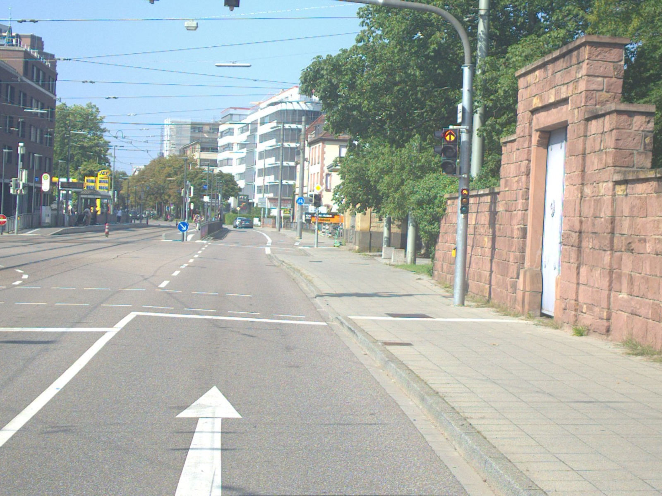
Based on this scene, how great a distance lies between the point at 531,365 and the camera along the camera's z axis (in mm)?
13825

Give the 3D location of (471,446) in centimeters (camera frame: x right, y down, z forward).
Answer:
(91, 129, 924)

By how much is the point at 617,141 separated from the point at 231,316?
252 inches

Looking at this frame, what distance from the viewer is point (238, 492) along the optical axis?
7928 millimetres

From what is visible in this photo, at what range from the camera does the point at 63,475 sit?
8.30 m

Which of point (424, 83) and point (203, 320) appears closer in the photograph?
point (203, 320)

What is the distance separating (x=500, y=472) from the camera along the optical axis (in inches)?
321

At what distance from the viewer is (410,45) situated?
112 ft

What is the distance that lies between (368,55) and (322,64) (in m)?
2.32

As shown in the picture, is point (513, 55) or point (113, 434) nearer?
point (113, 434)

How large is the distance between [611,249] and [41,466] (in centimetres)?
1045

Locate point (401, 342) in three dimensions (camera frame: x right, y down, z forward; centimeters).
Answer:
(82, 108, 1641)

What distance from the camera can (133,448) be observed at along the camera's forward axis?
366 inches

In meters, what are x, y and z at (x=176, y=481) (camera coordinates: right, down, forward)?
(-0.89, 1.33, 8.15)

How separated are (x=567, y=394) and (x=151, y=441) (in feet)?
12.0

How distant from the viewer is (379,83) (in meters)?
35.8

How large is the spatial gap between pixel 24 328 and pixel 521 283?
29.6ft

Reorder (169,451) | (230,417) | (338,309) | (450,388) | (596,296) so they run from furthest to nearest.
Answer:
1. (338,309)
2. (596,296)
3. (450,388)
4. (230,417)
5. (169,451)

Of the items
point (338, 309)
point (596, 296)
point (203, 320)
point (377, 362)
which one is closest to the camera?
point (377, 362)

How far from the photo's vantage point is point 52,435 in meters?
9.74

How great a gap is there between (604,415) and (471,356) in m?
4.29

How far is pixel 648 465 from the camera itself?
829 centimetres
